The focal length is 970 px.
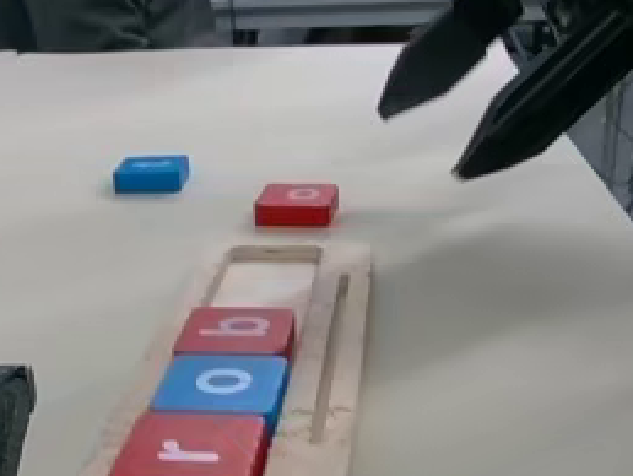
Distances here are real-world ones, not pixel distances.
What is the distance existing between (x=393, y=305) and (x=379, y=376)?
45 mm

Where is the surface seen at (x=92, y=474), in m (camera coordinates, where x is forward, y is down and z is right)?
(0.204, 0.052, -0.049)

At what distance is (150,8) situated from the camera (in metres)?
1.07

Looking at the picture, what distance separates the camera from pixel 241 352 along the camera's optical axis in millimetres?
244

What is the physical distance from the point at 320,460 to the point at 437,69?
24.6 centimetres

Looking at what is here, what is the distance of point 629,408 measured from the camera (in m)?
0.24

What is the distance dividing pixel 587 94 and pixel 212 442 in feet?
0.63

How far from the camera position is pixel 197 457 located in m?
0.20

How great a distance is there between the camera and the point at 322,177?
415mm

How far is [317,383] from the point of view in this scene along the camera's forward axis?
237 millimetres

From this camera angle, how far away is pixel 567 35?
32.6cm

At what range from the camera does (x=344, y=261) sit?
0.32 m

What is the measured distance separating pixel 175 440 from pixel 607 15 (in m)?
0.20

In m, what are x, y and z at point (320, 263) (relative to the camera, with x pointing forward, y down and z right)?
(0.320, 0.009, 0.001)

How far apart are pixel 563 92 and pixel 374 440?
0.15m

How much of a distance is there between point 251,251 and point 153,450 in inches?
5.35

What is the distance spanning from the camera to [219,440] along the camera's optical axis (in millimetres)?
204

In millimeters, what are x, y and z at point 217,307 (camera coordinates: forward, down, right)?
(271, 20, -28)
